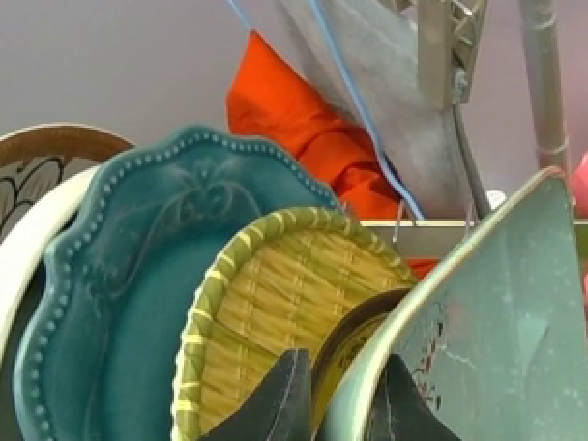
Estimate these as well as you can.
1. Identify the one closer to the camera: the spot at pixel (78, 329) or the spot at pixel (505, 147).
[A] the spot at pixel (505, 147)
[B] the spot at pixel (78, 329)
B
2. How far does the camera sit from the spot at pixel (534, 291)?
[A] 5 centimetres
[B] 8 centimetres
[C] 25 centimetres
[D] 14 centimetres
C
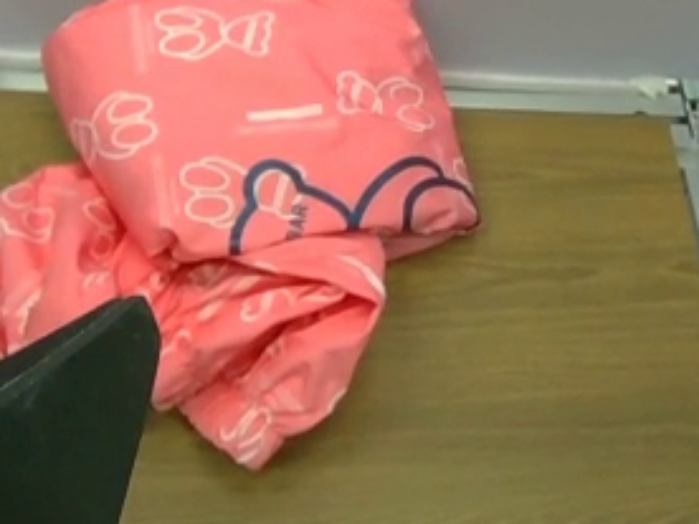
3. Identify the one closer to the camera: the spot at pixel (682, 494) or the spot at pixel (115, 446).
[A] the spot at pixel (682, 494)
[B] the spot at pixel (115, 446)
B
4. How far does the camera sit from the spot at pixel (502, 406)?
[A] 57 centimetres
[B] 101 centimetres
[C] 19 centimetres
[D] 33 centimetres
A
